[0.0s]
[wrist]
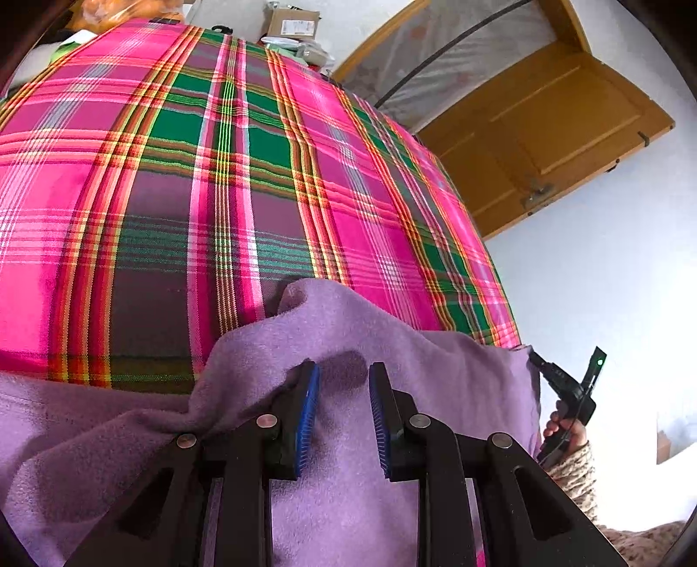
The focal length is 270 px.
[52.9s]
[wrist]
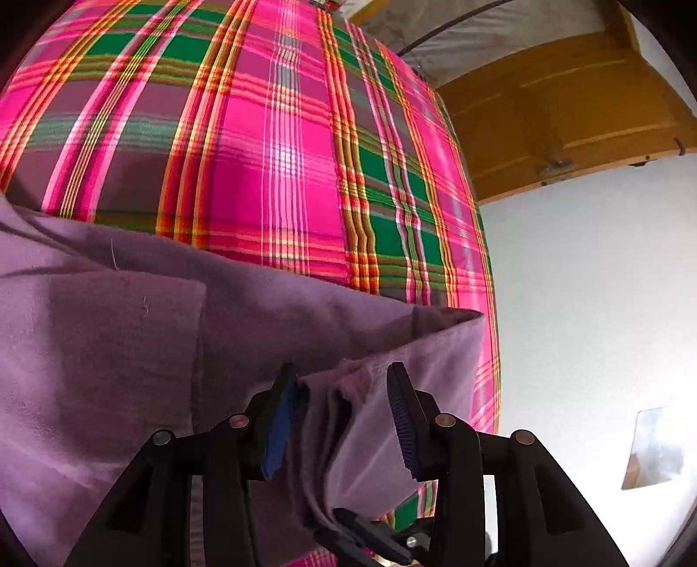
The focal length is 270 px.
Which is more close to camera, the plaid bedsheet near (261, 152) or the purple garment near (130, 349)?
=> purple garment
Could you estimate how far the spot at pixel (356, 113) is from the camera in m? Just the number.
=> 0.231
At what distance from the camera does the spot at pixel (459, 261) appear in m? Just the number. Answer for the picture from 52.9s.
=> 0.325
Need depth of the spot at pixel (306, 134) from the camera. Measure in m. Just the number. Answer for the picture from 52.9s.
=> 0.184
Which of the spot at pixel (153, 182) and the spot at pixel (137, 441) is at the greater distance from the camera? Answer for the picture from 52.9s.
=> spot at pixel (153, 182)
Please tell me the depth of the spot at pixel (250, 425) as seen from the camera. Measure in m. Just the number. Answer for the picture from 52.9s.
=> 0.074
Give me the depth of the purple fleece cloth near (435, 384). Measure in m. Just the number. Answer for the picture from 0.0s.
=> 0.182
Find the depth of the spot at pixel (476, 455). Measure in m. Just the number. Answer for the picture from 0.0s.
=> 0.065
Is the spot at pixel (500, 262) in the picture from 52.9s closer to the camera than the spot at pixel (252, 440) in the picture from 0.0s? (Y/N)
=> N
